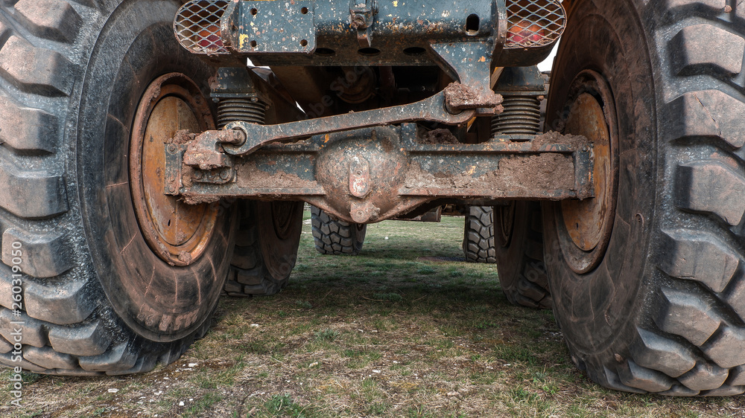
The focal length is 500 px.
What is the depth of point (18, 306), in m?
1.422
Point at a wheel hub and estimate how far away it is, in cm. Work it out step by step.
Position in the image: (599, 207)
Endpoints: (587, 271), (594, 72)
Apparent span = √((594 - 587)² + (271 - 72)²) = 199 px
True span ≈ 70.0 cm
Distance = focal length × true span / apparent span = 500 × 70.0 / 199 = 175.9 cm
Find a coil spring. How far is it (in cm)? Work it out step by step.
Position in the image: (241, 111)
Endpoints: (217, 111), (266, 111)
Apparent span = 266 - 217 = 49 px
True span ≈ 19.1 cm
Distance = focal length × true span / apparent span = 500 × 19.1 / 49 = 194.9 cm
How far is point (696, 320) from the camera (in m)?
1.305
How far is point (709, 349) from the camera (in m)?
1.338
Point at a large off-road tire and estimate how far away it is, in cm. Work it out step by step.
Position in the image: (521, 254)
Endpoints: (513, 201), (529, 306)
Apparent span = √((529 - 513)² + (306 - 201)²) = 106 px
True span ≈ 57.5 cm
Distance = focal length × true span / apparent span = 500 × 57.5 / 106 = 271.2 cm
